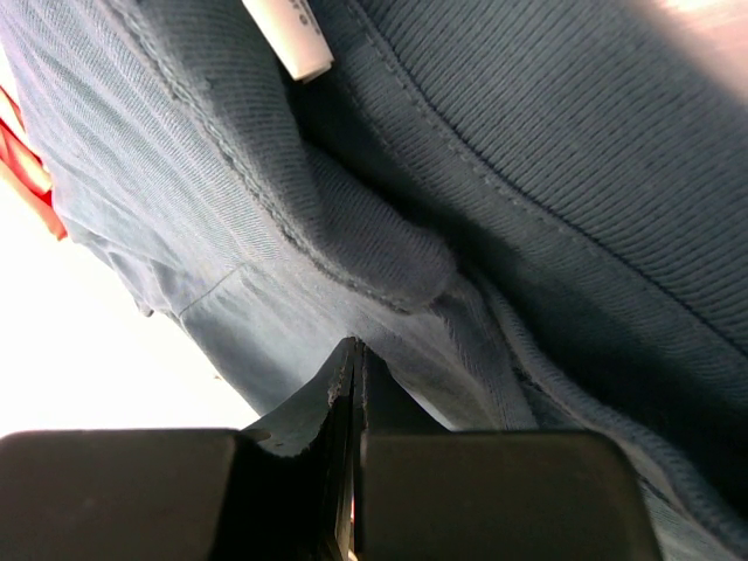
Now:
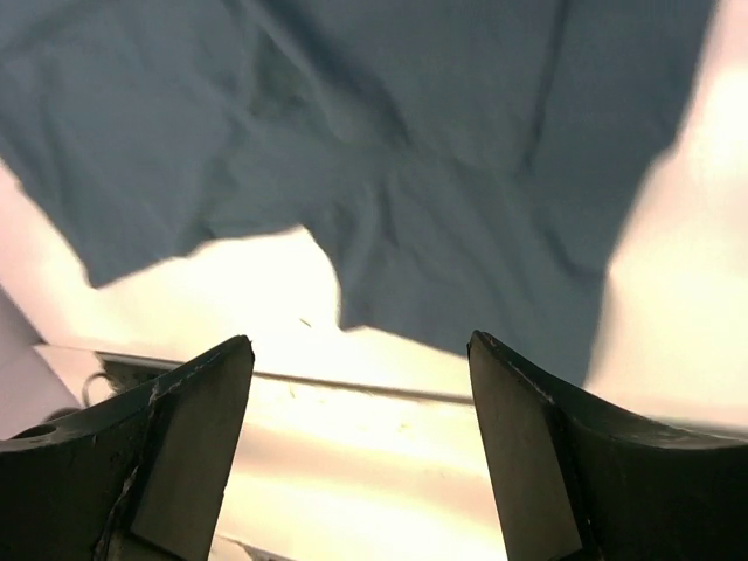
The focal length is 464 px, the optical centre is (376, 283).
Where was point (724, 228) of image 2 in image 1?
out of view
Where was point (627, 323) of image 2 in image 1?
out of view
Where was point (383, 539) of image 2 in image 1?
out of view
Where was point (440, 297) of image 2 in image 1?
out of view
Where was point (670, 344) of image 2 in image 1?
out of view
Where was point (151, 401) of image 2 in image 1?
on the gripper
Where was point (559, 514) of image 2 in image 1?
on the gripper
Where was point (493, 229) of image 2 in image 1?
out of view
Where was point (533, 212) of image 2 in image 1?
out of view
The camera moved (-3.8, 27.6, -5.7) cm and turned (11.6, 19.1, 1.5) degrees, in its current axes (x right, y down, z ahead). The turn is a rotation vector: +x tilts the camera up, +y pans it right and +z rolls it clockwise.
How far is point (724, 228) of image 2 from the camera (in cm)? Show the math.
Match in image 1: out of view, so can't triangulate
Depth by eye: about 22.9 cm
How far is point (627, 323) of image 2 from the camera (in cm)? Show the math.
Match in image 1: out of view, so can't triangulate
Depth by eye: about 28.2 cm
